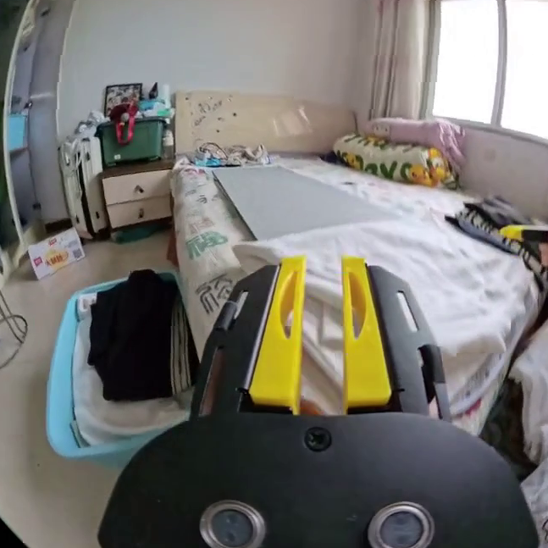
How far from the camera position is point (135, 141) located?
177.1 centimetres

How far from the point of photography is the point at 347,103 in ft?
8.671

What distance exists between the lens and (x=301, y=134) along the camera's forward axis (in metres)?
2.592

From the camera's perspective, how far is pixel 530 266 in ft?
1.530

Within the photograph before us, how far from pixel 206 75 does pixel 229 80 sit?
264 millimetres

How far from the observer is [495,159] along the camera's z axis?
1343mm

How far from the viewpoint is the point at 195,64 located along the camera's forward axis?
190.3 cm

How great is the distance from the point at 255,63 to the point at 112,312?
2.864 metres

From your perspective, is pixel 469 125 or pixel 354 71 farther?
pixel 354 71

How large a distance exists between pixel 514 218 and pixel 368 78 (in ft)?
9.086

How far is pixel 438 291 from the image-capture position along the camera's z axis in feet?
1.158

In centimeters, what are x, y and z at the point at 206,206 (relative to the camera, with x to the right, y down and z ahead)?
(-27.5, -26.0, 91.3)

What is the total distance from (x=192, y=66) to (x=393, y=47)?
2304 mm

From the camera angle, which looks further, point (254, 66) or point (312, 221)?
point (254, 66)

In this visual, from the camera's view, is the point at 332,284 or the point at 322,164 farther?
the point at 322,164

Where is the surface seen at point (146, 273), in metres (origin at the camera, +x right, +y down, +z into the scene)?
(-0.473, 0.004, 0.829)

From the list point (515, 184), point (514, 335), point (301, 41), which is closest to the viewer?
point (514, 335)

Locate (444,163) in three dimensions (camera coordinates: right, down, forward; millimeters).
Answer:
(1421, -942, 1527)

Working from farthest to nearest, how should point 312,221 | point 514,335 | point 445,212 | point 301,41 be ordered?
point 301,41, point 445,212, point 312,221, point 514,335

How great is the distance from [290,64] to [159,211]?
227.5 cm

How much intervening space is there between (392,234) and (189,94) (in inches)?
103.03

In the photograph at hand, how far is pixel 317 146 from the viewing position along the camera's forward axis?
2.703 metres

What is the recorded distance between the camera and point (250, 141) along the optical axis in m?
2.414
